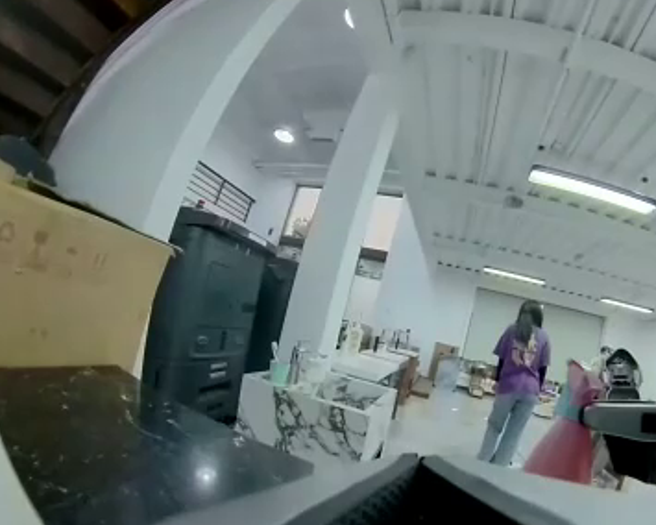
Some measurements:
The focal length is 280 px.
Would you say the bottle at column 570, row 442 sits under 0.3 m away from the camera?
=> Yes
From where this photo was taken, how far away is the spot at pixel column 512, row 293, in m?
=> 3.836 m from the camera.
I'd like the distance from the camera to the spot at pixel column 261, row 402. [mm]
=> Close to 861 mm.
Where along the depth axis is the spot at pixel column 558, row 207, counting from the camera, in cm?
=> 250.5 cm, roughly.
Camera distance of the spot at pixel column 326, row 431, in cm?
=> Roughly 75.1 cm.
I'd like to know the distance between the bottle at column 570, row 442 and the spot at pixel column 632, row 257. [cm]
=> Estimated: 446.2 cm.
